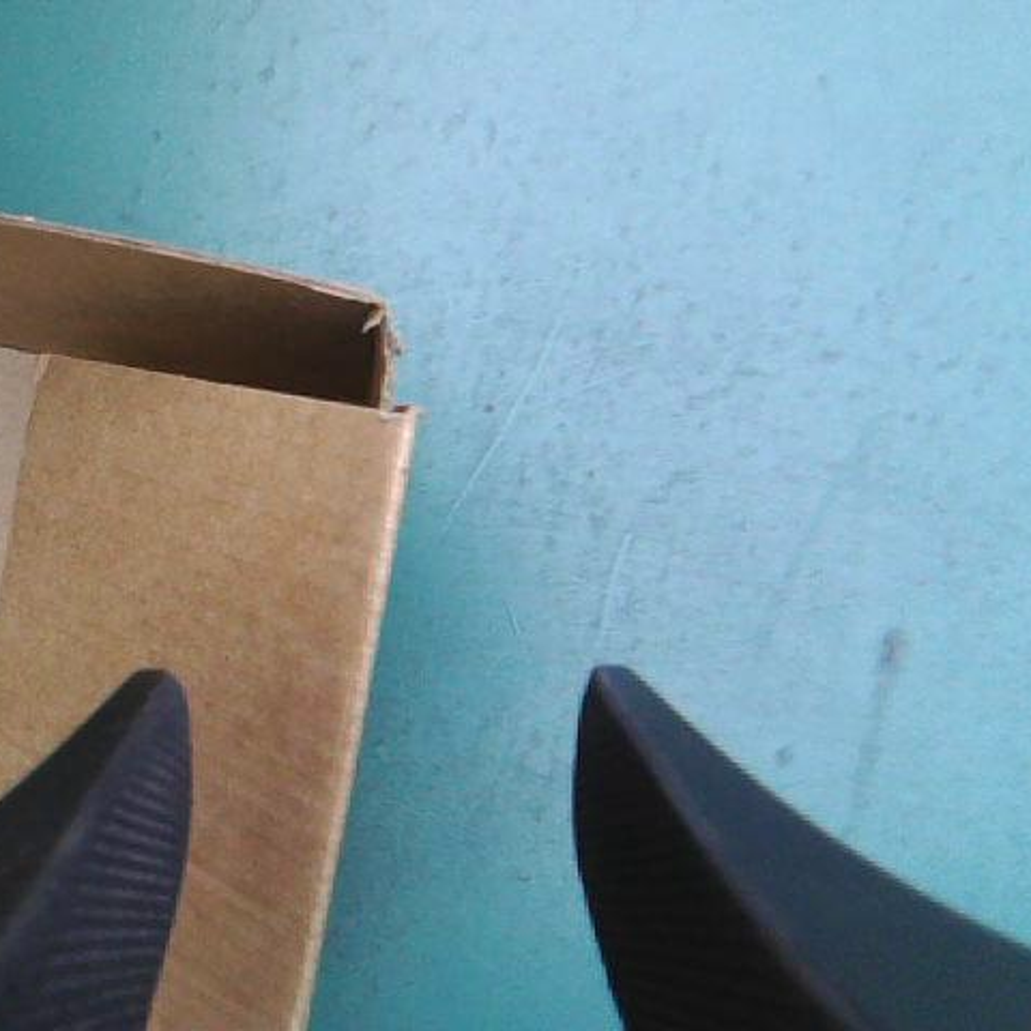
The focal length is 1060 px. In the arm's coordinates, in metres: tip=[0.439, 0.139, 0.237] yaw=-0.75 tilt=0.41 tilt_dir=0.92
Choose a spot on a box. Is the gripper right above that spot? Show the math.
Box: pixel (7, 462)
Spot straight below the gripper: (389, 614)
Error right in the picture ≈ -0.101 m
Error up in the picture ≈ 0.039 m
Picture right, in the arm's axes = (cos(yaw), sin(yaw)) = (cos(-0.75), sin(-0.75)) = (0.732, -0.682)
Picture up, in the arm's axes = (-sin(yaw), cos(yaw)) = (0.682, 0.732)
Move = error right × picture right + error up × picture up = -0.101 × (0.732, -0.682) + 0.039 × (0.682, 0.732) = (-0.047, 0.097) m
New position = tip + move = (0.439, 0.139) + (-0.047, 0.097) = (0.392, 0.236) m
Distance to move = √((-0.047)² + 0.097²) = 0.108 m
Lined up (within 0.02 m)? 0.108 ≥ 0.02, so no
